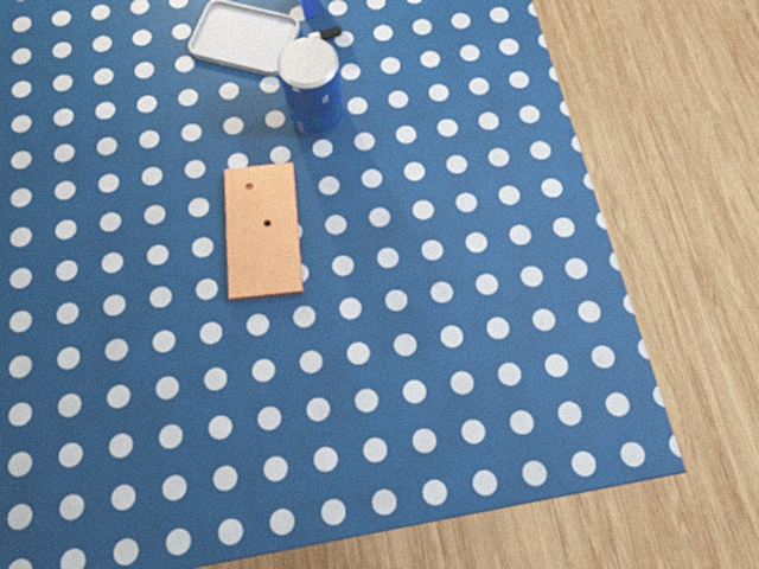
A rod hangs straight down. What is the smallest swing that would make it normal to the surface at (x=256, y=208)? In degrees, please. 0
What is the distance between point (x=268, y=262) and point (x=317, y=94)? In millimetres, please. 214
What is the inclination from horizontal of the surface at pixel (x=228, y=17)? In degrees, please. 0
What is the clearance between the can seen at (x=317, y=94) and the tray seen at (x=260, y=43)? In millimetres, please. 47
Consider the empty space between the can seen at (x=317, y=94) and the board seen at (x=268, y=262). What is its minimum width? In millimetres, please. 50
